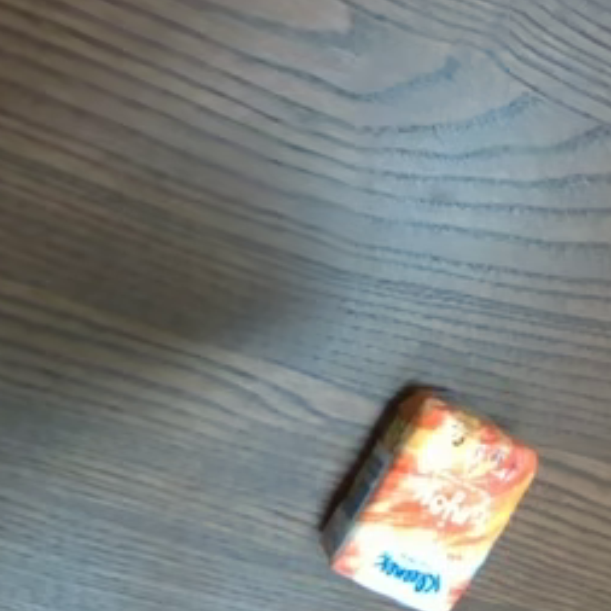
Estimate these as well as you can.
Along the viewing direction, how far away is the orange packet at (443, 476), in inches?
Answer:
It's roughly 11.2 inches from the lens.
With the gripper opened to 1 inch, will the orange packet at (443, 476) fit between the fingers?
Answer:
No
